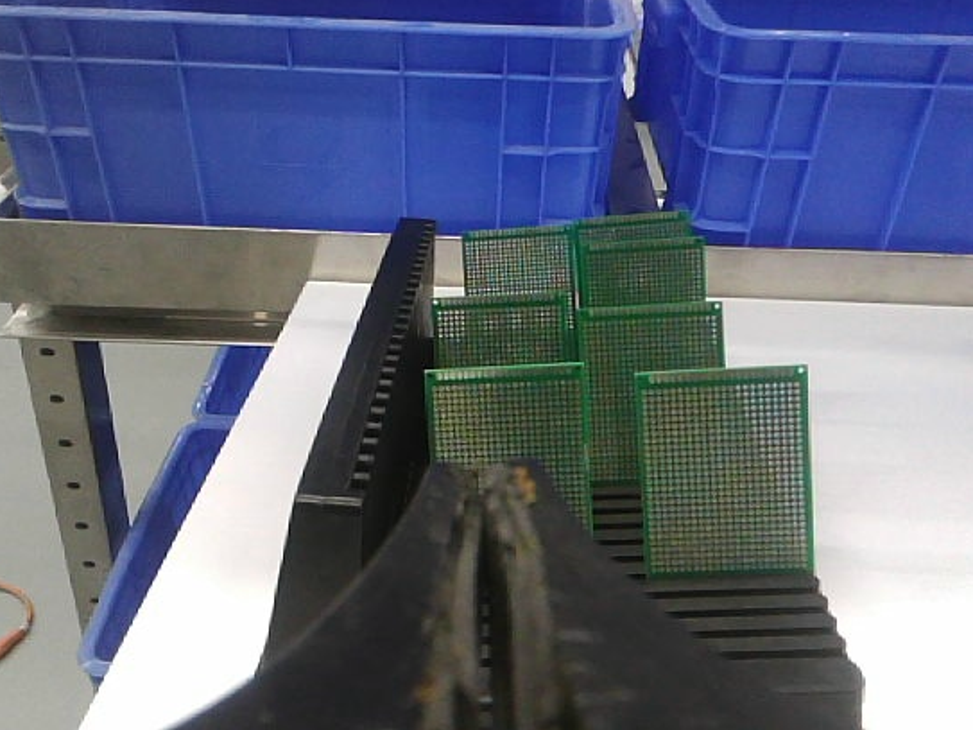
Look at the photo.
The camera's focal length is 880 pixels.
Is the boards seen at 719,469 wider than 30 millimeters in width? Answer: Yes
Please state how far the boards seen at 719,469 has to travel left/right, up/down and forward/back, in directions relative to the camera, to get to the rack seen at 332,547. Give it in mm. Answer: left 130, down 13, back 61
